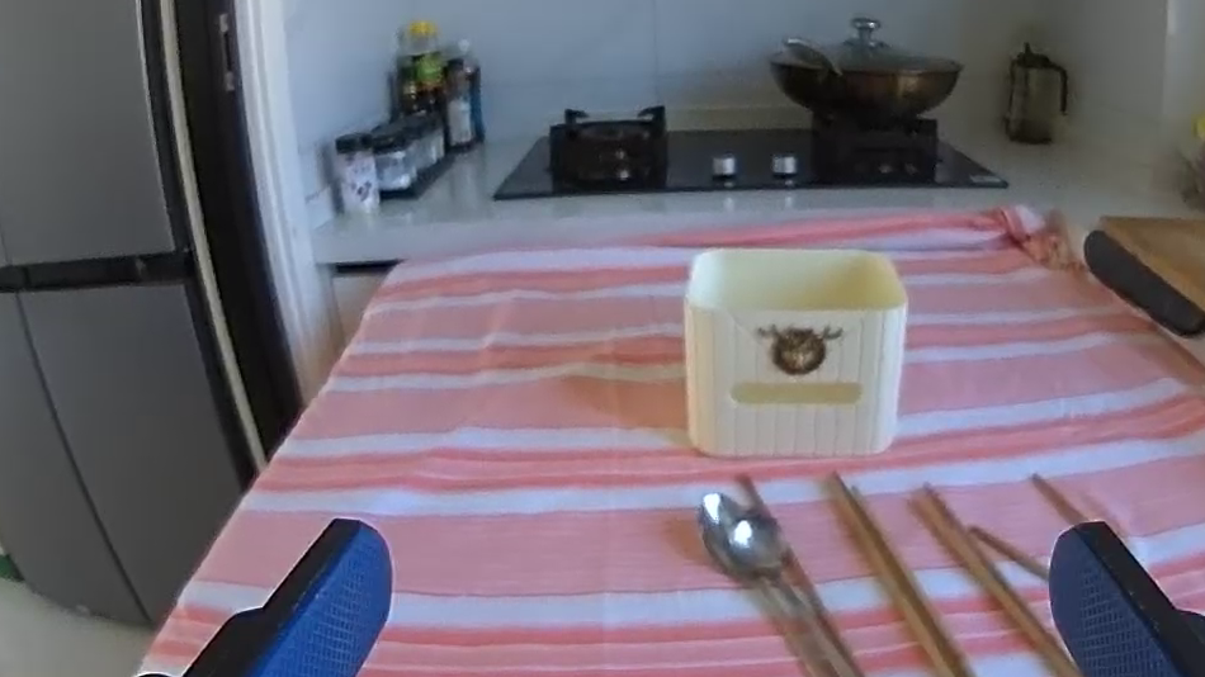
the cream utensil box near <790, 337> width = 158 millimeters
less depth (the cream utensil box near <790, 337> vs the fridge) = The cream utensil box
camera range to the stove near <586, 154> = 1191 millimeters
